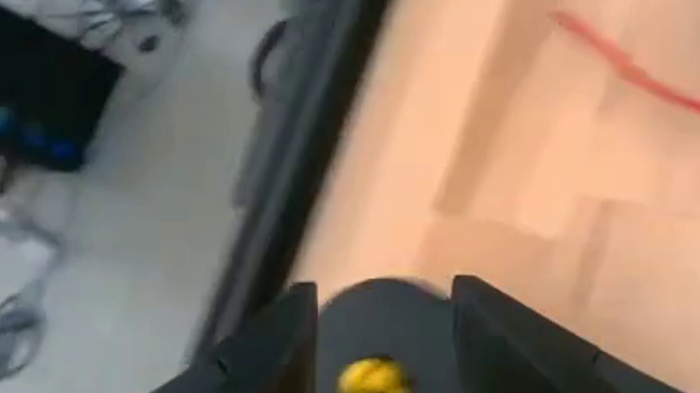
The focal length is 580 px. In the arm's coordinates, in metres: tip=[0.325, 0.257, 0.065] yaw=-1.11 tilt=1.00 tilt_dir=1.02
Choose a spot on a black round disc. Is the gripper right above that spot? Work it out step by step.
Black round disc: pixel (386, 318)
Going straight down, the gripper lands at: (532, 359)
Error right in the image ≈ -0.027 m
Error up in the image ≈ 0.009 m
Image right, in the arm's axes = (cos(yaw), sin(yaw)) = (cos(-1.11), sin(-1.11)) = (0.445, -0.896)
Image up, in the arm's axes = (-sin(yaw), cos(yaw)) = (0.896, 0.445)
Move = error right × image right + error up × image up = -0.027 × (0.445, -0.896) + 0.009 × (0.896, 0.445) = (-0.004, 0.028) m
Goal = tip + move = (0.325, 0.257) + (-0.004, 0.028) = (0.321, 0.285) m
Distance to move = √((-0.004)² + 0.028²) = 0.028 m
Lined up (within 0.02 m)? 0.028 ≥ 0.02, so no
